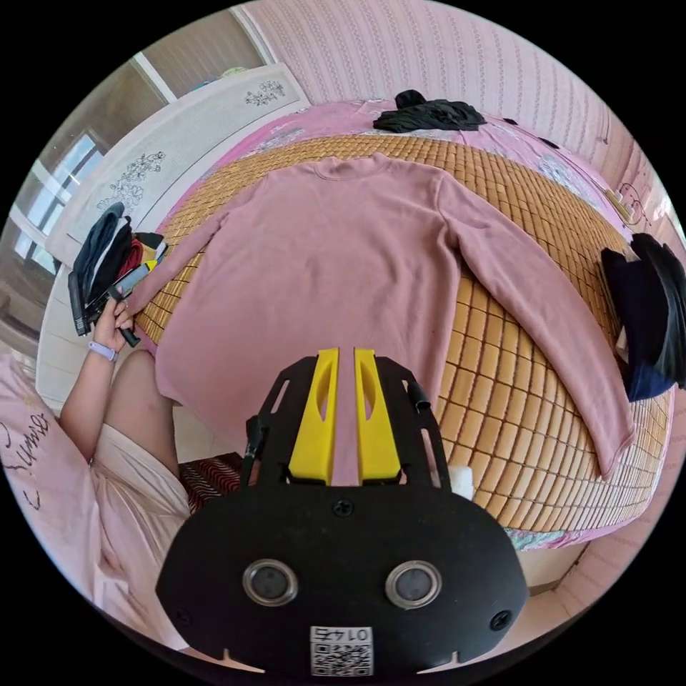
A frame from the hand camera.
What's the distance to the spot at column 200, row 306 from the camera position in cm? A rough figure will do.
Approx. 31 cm.
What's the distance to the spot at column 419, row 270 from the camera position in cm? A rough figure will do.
Approx. 25 cm.
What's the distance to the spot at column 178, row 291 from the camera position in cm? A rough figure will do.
Approx. 37 cm.
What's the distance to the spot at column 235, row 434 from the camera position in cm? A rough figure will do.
Approx. 25 cm.
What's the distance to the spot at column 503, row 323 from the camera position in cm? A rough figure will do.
Approx. 21 cm.
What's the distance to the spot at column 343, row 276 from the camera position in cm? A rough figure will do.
Approx. 27 cm.
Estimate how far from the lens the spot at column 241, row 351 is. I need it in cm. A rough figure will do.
Approx. 27 cm.
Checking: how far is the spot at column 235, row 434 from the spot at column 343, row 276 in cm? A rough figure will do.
Approx. 28 cm.
